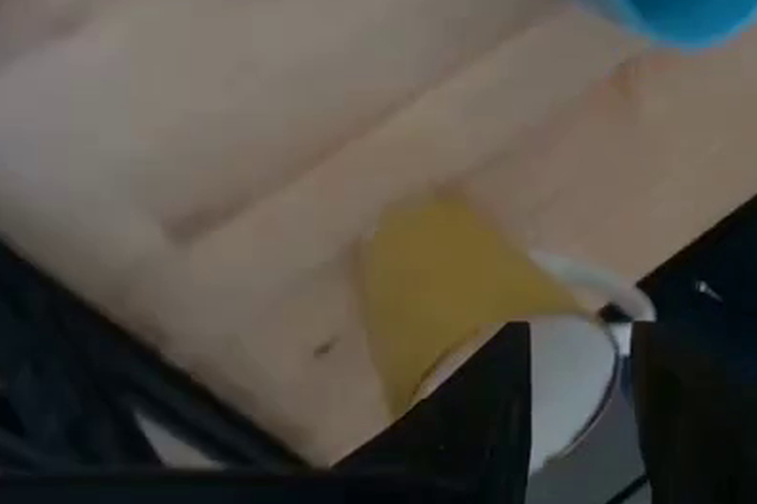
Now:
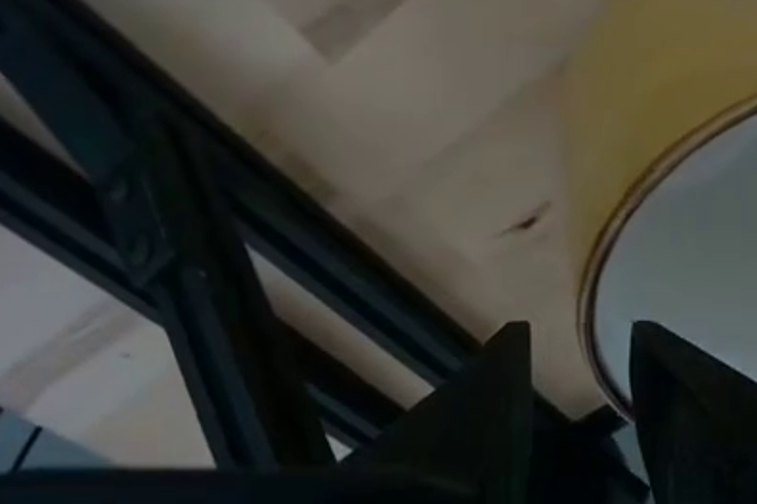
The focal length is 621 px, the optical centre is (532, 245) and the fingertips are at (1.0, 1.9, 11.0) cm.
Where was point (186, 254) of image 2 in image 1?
[89, 412]
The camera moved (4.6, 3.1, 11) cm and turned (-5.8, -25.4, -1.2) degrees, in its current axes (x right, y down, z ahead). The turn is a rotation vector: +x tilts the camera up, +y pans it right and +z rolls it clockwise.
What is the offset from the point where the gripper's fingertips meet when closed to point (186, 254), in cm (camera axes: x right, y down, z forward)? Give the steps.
Same point in image 1: (89, 412)
Lens distortion: small
With the camera's turn undone = (89, 412) rotated by (5.8, 25.4, 1.2) degrees = (424, 318)
Shift in x = 424 - 186 = 238 px
Pixels from centre = 424 - 532 = -108 px
Depth = (focal length × move right - pixels from centre × move ahead) / shift = (621 × 4.6 - (-108) × 11) / 238 = (2856.6 - (-1188)) / 238 = 4044.6 / 238 = 17.0 cm
Right of the camera = (x - centre x) × depth / focal length = (186 - 532) × 17.0 / 621 = -9.5 cm
Down from the camera = (y - centre y) × depth / focal length = (254 - 245) × 17.0 / 621 = 0.2 cm
From the fingertips = (right, down, depth) - fingertips = (-9.5, 0.2, 17.0) - (1.0, 1.9, 11.0) = (-10.5, -1.7, 6.0) cm
Between the fingers? no
